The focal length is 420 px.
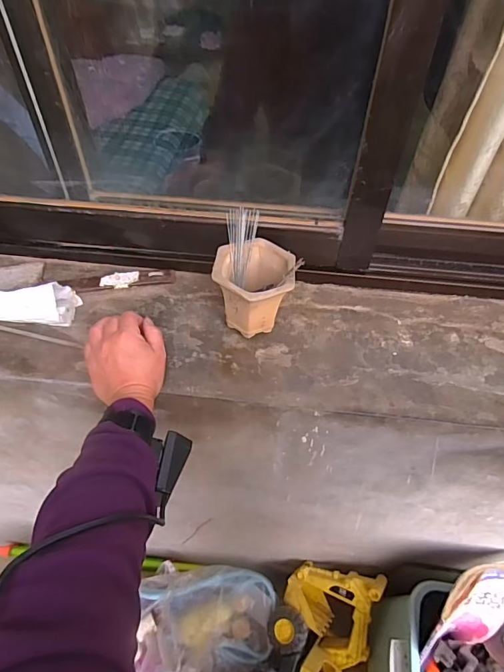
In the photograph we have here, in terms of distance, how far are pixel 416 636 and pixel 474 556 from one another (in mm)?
176

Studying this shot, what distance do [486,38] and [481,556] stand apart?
32.19 inches

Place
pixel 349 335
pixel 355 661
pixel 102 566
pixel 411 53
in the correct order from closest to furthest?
pixel 102 566
pixel 411 53
pixel 349 335
pixel 355 661

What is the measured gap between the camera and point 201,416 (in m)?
0.51

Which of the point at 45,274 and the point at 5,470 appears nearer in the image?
the point at 45,274

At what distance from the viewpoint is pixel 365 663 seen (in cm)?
87.8

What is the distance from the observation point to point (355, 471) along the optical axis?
574 mm

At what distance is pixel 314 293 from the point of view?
1.946 ft

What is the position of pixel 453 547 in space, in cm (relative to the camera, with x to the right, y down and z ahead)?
(36.9, 38.6, 77.3)

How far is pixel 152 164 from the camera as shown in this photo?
6.100ft

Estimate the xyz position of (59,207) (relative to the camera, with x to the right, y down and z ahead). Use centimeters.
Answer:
(-25.6, -17.2, 56.3)

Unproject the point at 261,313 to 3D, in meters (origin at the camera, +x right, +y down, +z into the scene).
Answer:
(0.011, -0.027, 0.502)

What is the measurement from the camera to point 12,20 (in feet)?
1.39

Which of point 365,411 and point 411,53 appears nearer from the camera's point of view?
point 411,53

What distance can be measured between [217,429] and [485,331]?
1.225ft

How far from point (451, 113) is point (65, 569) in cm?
69.4

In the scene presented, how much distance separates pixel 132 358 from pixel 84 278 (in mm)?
202

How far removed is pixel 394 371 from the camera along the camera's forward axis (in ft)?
1.67

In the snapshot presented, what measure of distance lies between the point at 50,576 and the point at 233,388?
271mm

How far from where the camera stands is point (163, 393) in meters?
0.48

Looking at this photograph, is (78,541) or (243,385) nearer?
(78,541)

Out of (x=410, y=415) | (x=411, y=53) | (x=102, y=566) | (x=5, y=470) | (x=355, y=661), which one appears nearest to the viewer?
(x=102, y=566)

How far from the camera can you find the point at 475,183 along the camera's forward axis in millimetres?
595
